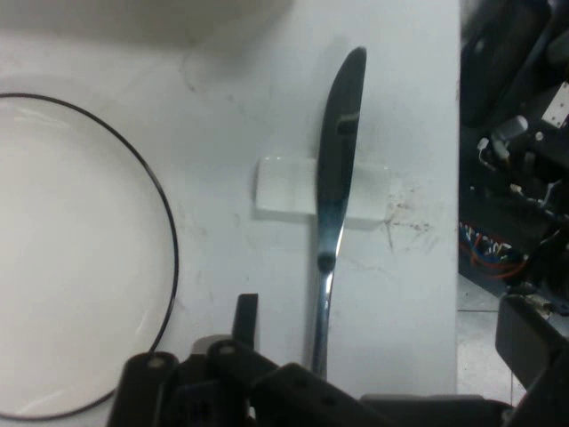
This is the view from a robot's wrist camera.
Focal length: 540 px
Find the distance between the knife near (337, 178) and the camera.
Answer:
0.29m
Which of the point at (516, 93) or the white block near (286, 185) is the shorter distance from the camera?
Answer:
the white block near (286, 185)
How much further from the lens than the point at (237, 146) is the point at (526, 290)?
Answer:
0.35m
How do the point at (475, 266) and the point at (314, 262) compare, which is closer to the camera?
Answer:
the point at (314, 262)
Along the viewing direction, how far away is the point at (111, 181)?
Answer:
0.32m
The point at (148, 62) is how far from the camera?
Answer:
0.32m
What is the direct line distance between the white block near (286, 185) and the knife near (337, 178)?
Answer:
0.03m
